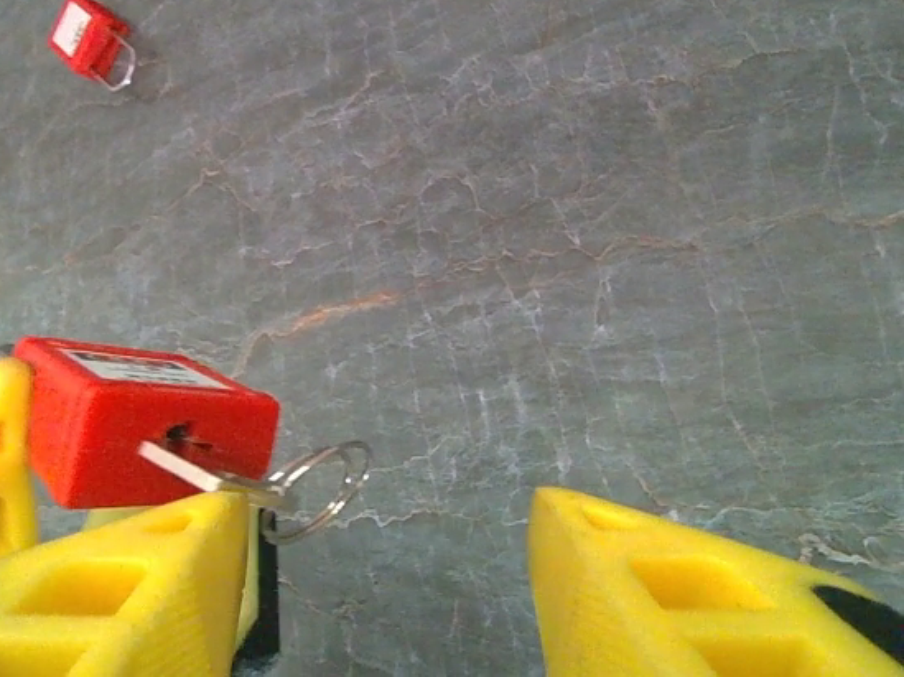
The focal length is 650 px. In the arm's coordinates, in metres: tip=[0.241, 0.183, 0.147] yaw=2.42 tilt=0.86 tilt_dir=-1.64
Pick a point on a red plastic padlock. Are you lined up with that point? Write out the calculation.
Red plastic padlock: pixel (104, 397)
Going straight down, the gripper lands at: (629, 457)
Gap right in the image: about -0.041 m
Gap up in the image: about 0.017 m
Image right, in the arm's axes = (cos(yaw), sin(yaw)) = (cos(2.42), sin(2.42)) = (-0.751, 0.661)
Image up, in the arm's axes = (-sin(yaw), cos(yaw)) = (-0.661, -0.751)
Move = gap right * image right + gap up * image up = -0.041 * (-0.751, 0.661) + 0.017 * (-0.661, -0.751) = (0.020, -0.040) m
New position = tip + move = (0.241, 0.183) + (0.020, -0.040) = (0.261, 0.143) m
Length of the move = sqrt(0.020^2 + (-0.040)^2) = 0.045 m
Lined up (within 0.02 m)? 0.045 >= 0.02, so no
